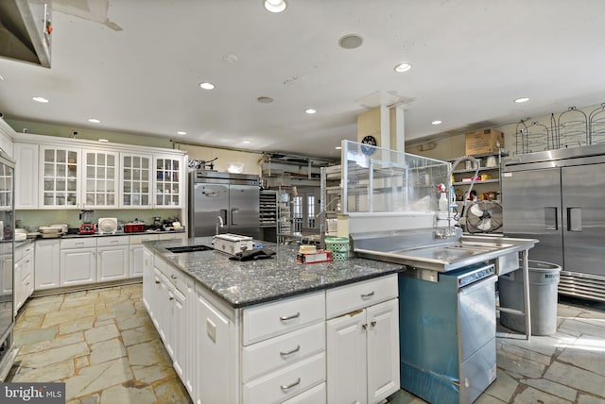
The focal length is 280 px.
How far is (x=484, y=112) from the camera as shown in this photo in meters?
4.12

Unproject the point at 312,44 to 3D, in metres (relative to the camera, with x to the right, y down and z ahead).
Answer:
(0.08, -1.33, 2.40)

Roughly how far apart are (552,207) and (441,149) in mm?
2253

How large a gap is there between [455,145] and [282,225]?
393 centimetres

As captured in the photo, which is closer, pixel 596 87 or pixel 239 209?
pixel 596 87

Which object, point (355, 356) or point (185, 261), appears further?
point (185, 261)

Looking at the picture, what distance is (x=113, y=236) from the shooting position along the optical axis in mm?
4555

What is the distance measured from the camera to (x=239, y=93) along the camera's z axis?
342cm

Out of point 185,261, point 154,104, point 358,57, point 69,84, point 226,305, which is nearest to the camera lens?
point 226,305

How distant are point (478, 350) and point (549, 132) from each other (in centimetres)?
414

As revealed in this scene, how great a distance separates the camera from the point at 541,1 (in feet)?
6.27

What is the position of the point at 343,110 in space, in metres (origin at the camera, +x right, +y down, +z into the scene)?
(0.58, -1.28, 4.00)

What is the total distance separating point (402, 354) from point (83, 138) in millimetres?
5678

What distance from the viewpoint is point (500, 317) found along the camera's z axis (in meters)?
3.00

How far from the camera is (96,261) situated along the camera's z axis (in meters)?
4.41

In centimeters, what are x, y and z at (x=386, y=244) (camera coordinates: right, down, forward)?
(69, 34, 233)

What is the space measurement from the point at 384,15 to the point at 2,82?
3916 mm

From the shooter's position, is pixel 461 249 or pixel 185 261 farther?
pixel 461 249

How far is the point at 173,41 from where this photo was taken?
7.62 ft

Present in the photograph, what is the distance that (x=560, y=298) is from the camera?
3795 millimetres

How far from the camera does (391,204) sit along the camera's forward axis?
2.55m

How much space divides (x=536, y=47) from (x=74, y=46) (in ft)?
12.9

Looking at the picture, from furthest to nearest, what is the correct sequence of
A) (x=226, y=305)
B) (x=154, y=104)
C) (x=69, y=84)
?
(x=154, y=104) → (x=69, y=84) → (x=226, y=305)
